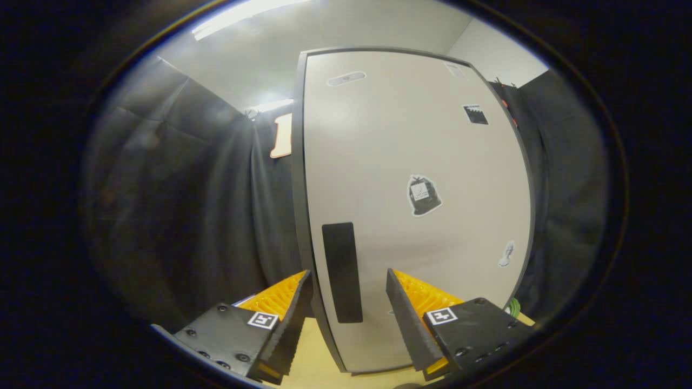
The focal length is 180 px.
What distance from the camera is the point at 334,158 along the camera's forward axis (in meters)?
0.200

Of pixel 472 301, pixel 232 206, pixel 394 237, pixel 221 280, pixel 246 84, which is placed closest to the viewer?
pixel 472 301

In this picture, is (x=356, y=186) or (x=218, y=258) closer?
(x=356, y=186)

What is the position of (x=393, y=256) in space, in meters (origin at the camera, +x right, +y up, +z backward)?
(0.047, -0.069, -0.181)

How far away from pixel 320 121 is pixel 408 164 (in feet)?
0.412

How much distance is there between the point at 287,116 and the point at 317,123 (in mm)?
892

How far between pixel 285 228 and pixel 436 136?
2.570 ft

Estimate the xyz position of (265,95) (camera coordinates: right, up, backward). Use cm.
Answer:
(-86.7, 125.5, -135.4)

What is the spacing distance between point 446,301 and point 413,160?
0.172 metres

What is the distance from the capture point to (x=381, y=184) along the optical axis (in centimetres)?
19.5

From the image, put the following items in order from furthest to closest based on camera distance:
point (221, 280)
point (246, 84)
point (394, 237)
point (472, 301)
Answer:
point (246, 84)
point (221, 280)
point (394, 237)
point (472, 301)

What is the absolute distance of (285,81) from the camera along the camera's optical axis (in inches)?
53.30

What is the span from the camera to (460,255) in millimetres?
172

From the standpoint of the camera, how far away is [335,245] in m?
0.188

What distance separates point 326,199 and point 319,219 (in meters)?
0.027

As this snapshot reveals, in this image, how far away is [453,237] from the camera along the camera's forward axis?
0.175 meters

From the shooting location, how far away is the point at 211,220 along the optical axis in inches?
23.04

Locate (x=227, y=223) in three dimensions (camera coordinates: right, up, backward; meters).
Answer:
(-0.562, -0.119, -0.672)

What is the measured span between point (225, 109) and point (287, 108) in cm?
41.5

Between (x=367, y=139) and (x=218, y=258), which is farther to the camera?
(x=218, y=258)

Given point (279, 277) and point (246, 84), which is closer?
point (279, 277)

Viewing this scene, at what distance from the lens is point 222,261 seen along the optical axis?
59.2 centimetres

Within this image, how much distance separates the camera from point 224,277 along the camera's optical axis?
0.567 m
